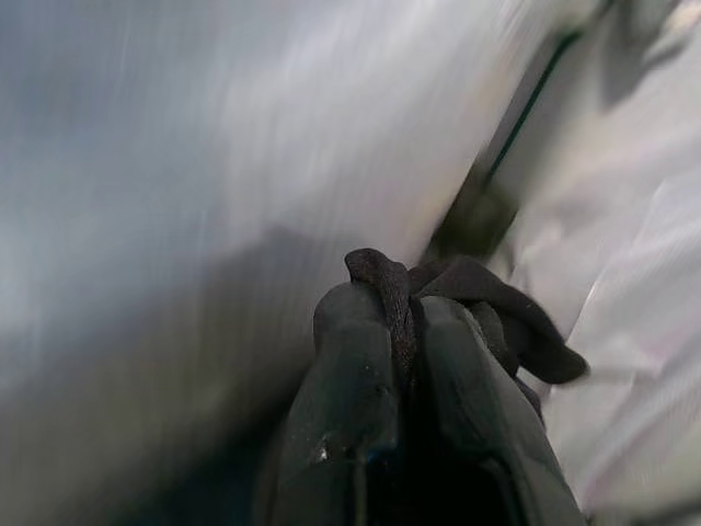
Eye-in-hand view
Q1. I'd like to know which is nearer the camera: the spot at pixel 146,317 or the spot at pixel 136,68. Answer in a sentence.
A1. Of the spot at pixel 146,317 and the spot at pixel 136,68, the shallower in depth is the spot at pixel 136,68.

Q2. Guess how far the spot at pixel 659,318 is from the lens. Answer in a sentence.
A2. The distance between the camera and the spot at pixel 659,318 comes out to 36 cm.

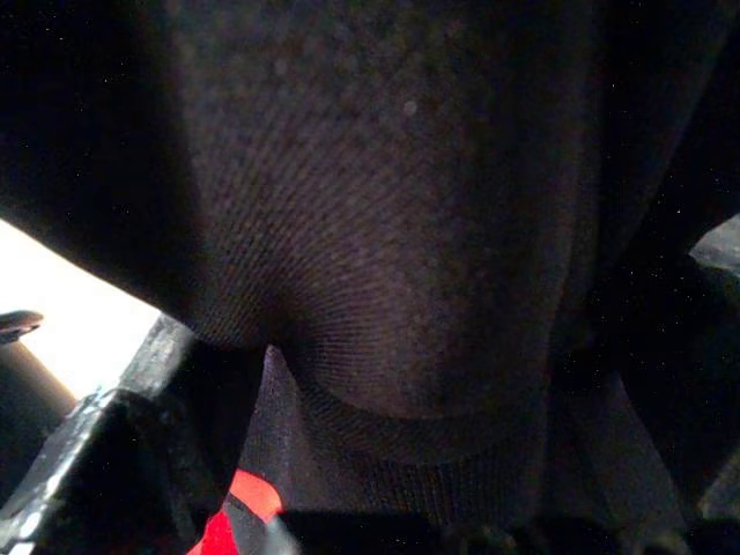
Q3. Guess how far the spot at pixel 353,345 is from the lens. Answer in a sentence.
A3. The distance between the camera and the spot at pixel 353,345 comes out to 6 cm.

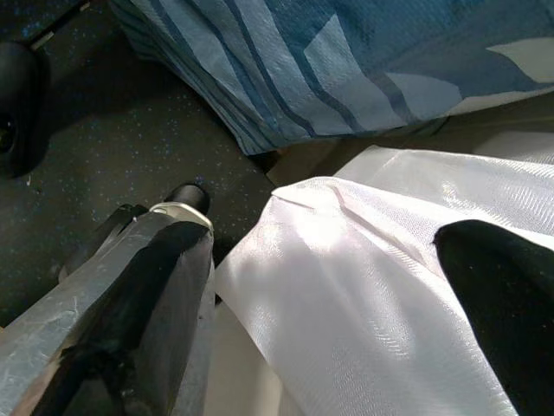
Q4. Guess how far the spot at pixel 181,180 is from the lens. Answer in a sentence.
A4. The distance between the camera and the spot at pixel 181,180 comes out to 61 cm.

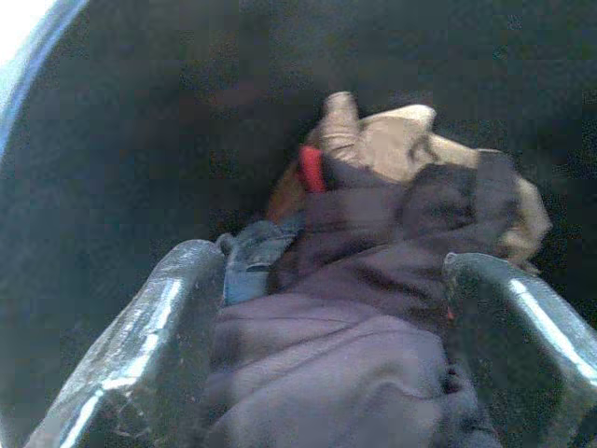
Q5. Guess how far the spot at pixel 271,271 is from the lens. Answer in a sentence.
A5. The distance between the camera and the spot at pixel 271,271 comes out to 29 cm.

